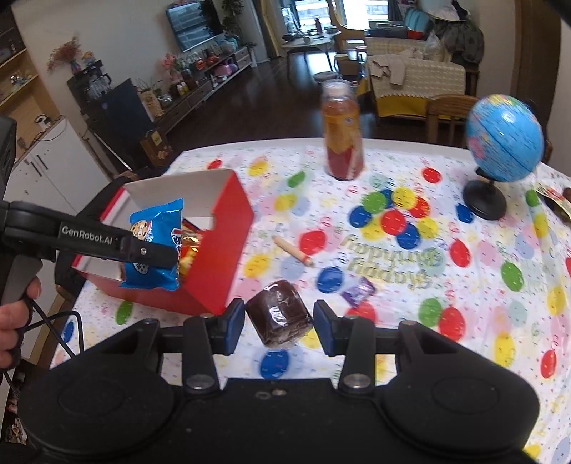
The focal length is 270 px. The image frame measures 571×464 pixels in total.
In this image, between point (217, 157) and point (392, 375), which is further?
point (217, 157)

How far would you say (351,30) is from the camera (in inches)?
120.41

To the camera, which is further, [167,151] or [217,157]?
[167,151]

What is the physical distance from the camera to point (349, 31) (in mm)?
3068

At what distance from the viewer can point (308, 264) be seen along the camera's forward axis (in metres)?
0.385

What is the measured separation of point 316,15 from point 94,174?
4278 millimetres

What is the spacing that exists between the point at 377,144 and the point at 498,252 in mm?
344

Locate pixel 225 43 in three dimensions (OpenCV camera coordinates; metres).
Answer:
(-0.833, -3.014, 3.128)

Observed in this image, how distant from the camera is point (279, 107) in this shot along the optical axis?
241.9 centimetres

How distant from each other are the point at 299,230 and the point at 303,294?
0.116m

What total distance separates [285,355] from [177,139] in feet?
8.988

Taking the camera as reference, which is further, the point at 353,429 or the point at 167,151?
the point at 167,151

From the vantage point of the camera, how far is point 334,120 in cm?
39.2

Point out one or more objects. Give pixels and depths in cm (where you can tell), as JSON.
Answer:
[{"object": "brown wrapped cake roll", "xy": [280, 314], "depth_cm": 13.3}, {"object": "globe", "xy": [503, 141]}, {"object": "bottle", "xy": [340, 131], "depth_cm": 40.3}, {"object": "red-and-white box", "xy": [221, 228], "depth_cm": 36.8}, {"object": "stick-shaped snack", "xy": [293, 250], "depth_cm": 40.4}, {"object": "small purple candy", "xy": [358, 291], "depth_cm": 33.5}]

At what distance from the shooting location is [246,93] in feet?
9.567

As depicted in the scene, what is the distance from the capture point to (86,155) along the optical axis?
5.118 ft

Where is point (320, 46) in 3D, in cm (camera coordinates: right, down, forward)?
(50.1, -242.7, 261.0)

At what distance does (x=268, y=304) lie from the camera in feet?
0.447
